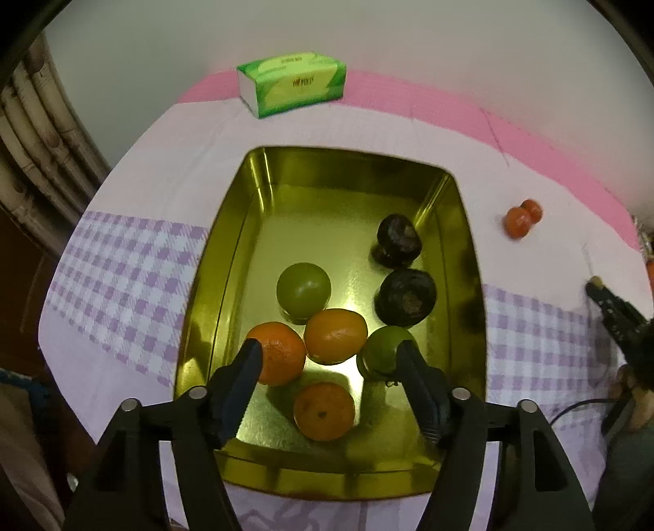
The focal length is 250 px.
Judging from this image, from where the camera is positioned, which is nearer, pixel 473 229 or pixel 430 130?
pixel 473 229

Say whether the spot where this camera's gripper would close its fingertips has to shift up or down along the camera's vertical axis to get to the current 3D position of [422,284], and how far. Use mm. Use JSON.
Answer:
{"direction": "up", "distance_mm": 29}

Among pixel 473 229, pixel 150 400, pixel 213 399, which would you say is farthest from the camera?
pixel 473 229

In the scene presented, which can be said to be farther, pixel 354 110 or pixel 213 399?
pixel 354 110

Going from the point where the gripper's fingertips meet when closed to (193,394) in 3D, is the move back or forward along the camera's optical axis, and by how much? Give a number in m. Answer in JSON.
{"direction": "back", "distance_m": 0.058}

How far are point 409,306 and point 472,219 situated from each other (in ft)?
0.455

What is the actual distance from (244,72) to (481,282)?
0.363 m

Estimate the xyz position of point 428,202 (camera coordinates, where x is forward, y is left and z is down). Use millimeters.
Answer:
(218, -94, -70)

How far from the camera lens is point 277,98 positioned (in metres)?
0.260

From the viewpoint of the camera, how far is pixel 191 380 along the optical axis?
4.88 inches

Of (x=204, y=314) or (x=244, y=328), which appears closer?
(x=204, y=314)

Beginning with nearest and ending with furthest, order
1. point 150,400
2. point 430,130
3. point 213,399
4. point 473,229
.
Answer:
point 213,399, point 150,400, point 473,229, point 430,130

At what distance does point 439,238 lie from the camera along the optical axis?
0.206 m

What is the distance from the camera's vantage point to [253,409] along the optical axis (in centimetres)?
14.8

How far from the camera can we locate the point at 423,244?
20.6 centimetres

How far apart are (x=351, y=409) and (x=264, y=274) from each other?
4.52 inches

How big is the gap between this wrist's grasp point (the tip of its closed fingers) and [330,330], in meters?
0.015

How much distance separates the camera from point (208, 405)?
0.229ft

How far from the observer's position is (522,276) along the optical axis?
200 mm

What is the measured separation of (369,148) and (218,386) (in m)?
0.271

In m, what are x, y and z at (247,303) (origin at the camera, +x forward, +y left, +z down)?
(0.177, 0.059, 0.020)

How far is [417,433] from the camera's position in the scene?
145 mm

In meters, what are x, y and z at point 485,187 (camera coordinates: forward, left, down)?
(0.247, -0.189, -0.107)

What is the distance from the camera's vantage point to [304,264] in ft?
0.528

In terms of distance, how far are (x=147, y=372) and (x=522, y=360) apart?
316mm

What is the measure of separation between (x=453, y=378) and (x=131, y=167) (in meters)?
0.432

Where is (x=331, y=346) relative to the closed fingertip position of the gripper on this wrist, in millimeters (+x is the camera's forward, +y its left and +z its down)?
(14, -2, 7)
